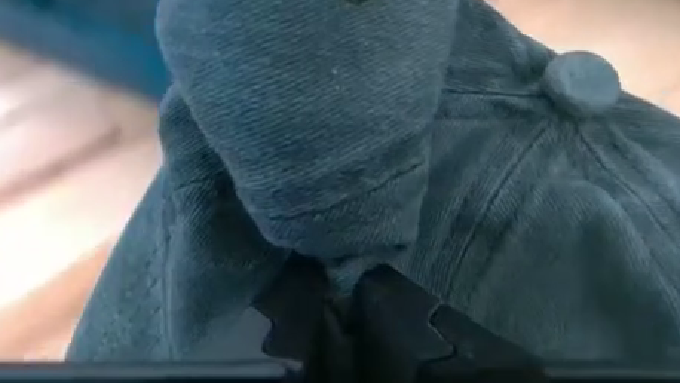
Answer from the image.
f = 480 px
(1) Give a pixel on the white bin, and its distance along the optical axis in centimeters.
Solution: Not in frame
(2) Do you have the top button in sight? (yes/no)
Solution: Yes
